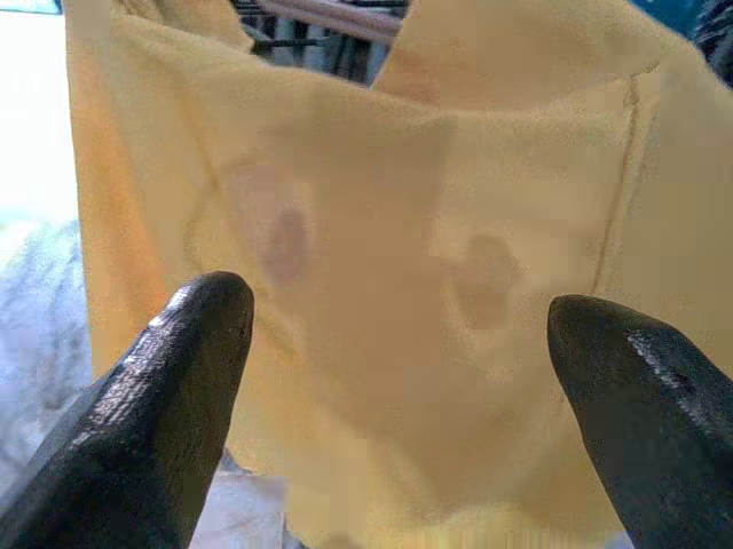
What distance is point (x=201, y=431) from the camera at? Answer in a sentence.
It's roughly 0.074 meters from the lens.
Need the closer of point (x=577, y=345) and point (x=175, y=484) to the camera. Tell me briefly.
Point (x=175, y=484), it seems.
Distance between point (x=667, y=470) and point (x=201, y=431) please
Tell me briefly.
Approximately 0.070 meters.
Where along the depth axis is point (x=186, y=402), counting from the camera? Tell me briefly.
Approximately 0.069 meters.
